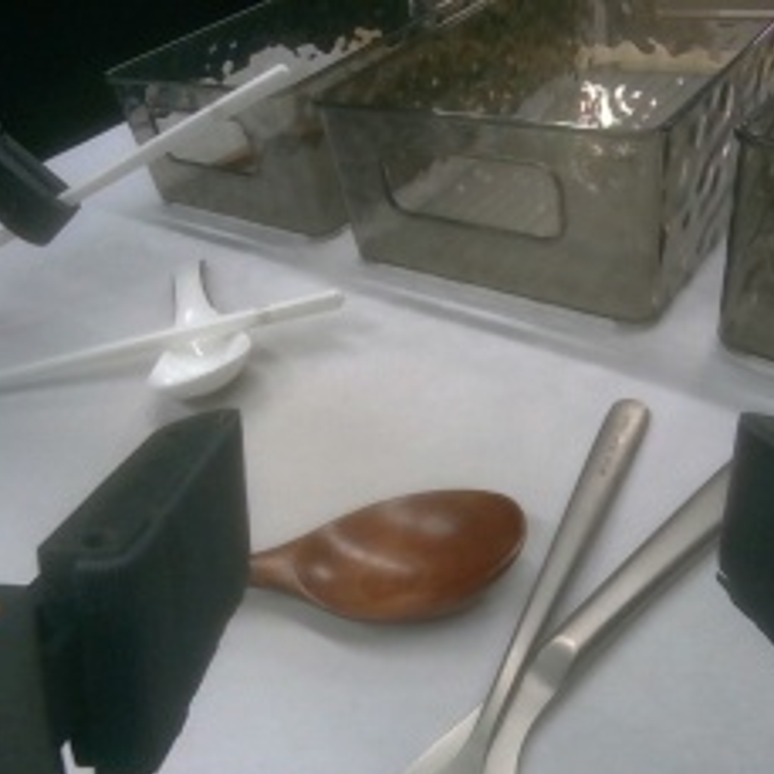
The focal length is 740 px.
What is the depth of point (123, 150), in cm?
53.2
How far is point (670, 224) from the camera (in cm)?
25.6
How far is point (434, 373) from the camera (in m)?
0.280
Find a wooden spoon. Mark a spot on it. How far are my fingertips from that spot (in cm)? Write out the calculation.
Where the fingertips would meet: at (476, 449), depth ≈ 11.2 cm
Wooden spoon: at (397, 566), depth ≈ 19.6 cm
Ahead = object depth - fingertip depth = 19.6 - 11.2 = 8.4 cm
Right of the fingertips ≈ -1.4 cm
Down from the fingertips ≈ 3.6 cm
Straight-line distance = sqrt(ahead^2 + right^2 + down^2) = sqrt(8.4^2 + (-1.4)^2 + 3.6^2) = 9.2 cm
